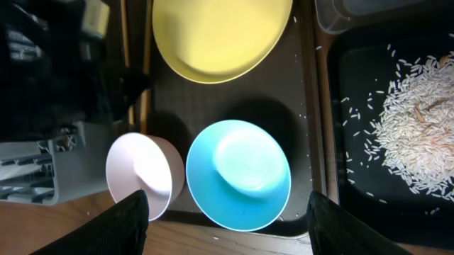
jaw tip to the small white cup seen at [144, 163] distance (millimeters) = 284
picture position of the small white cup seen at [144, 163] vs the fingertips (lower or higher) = higher
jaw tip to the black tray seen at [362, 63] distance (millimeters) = 216
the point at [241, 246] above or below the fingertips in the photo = below
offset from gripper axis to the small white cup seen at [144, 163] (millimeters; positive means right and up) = (-124, -126)
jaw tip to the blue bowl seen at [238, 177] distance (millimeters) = 193
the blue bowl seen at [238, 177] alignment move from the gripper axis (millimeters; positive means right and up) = (16, -104)
